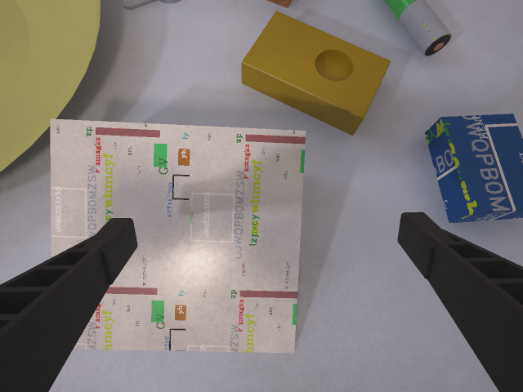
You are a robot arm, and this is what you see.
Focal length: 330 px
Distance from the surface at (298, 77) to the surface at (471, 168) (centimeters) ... 10
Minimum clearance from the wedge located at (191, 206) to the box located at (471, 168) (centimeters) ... 8
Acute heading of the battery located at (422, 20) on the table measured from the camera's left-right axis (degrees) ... 66
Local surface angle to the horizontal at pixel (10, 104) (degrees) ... 24
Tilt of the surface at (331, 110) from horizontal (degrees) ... 90
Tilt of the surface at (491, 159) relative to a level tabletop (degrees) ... 0
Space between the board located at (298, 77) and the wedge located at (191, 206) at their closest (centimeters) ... 4
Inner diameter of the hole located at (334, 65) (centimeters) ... 2
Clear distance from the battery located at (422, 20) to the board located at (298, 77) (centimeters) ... 3
